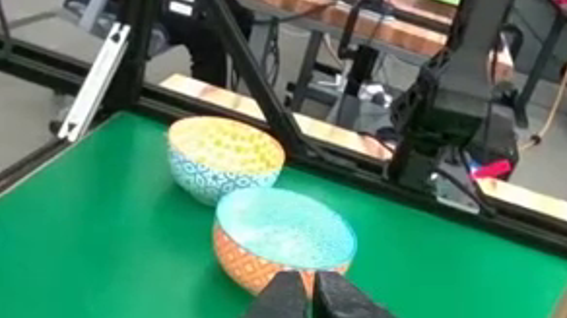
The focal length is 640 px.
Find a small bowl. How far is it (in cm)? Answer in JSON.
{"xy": [245, 150], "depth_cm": 67.0}
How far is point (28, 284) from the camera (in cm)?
46.9
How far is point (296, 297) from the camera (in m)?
0.094
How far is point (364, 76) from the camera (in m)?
3.100
